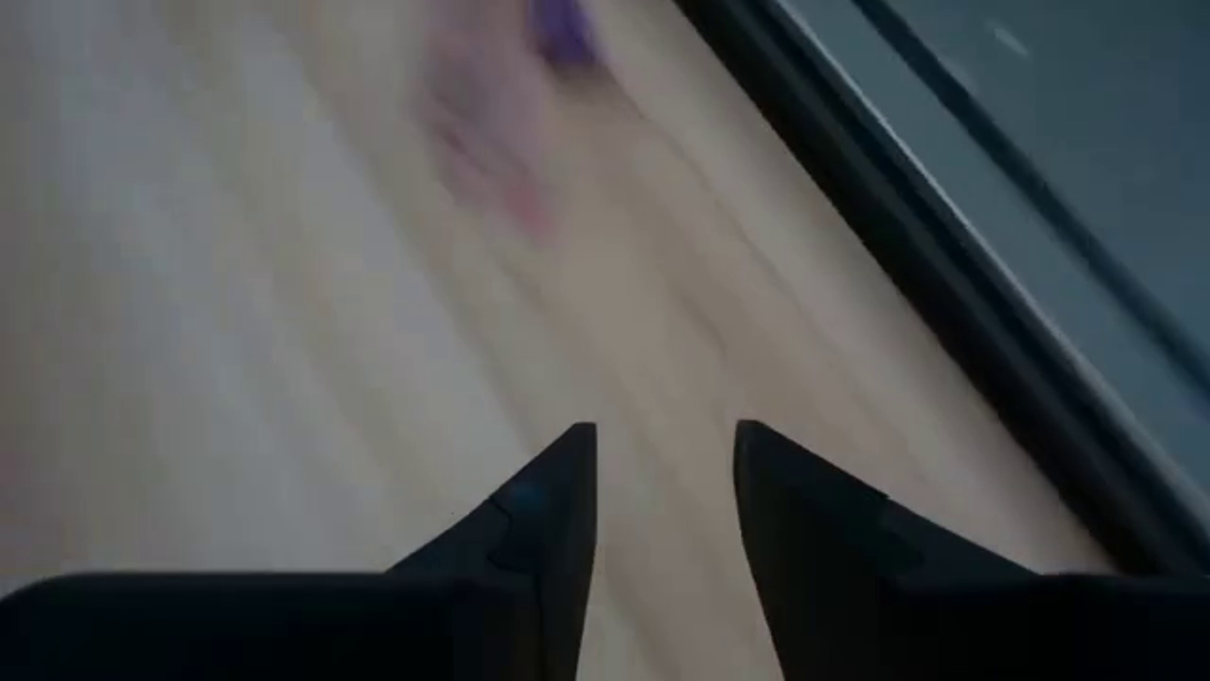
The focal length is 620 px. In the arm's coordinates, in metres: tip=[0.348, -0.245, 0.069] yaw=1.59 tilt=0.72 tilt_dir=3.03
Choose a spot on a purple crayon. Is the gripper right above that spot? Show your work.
Purple crayon: pixel (564, 38)
Spot straight below the gripper: (616, 495)
Error right in the image ≈ -0.020 m
Error up in the image ≈ 0.162 m
Image right, in the arm's axes = (cos(yaw), sin(yaw)) = (cos(1.59), sin(1.59)) = (-0.019, 1.000)
Image up, in the arm's axes = (-sin(yaw), cos(yaw)) = (-1.000, -0.019)
Move = error right × image right + error up × image up = -0.020 × (-0.019, 1.000) + 0.162 × (-1.000, -0.019) = (-0.162, -0.023) m
Target = tip + move = (0.348, -0.245) + (-0.162, -0.023) = (0.186, -0.268) m
Length of the move = √((-0.162)² + (-0.023)²) = 0.164 m
Lined up (within 0.02 m)? 0.164 ≥ 0.02, so no
